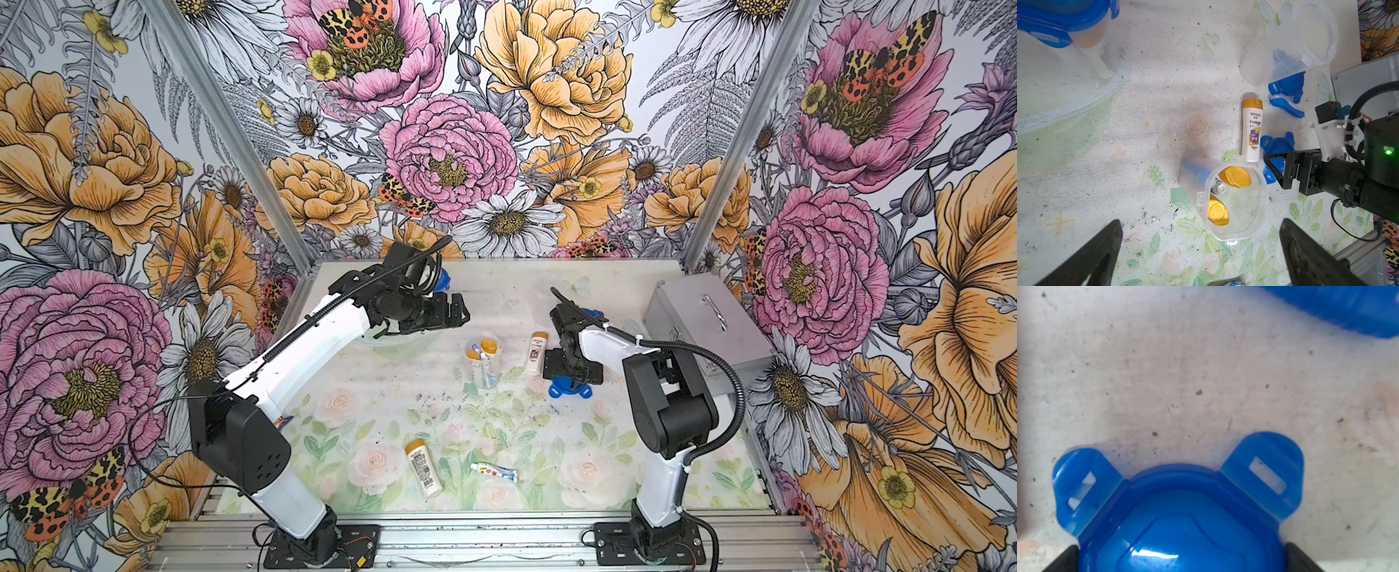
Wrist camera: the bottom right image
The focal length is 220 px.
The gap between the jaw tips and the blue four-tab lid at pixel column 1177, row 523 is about 0.02 meters.
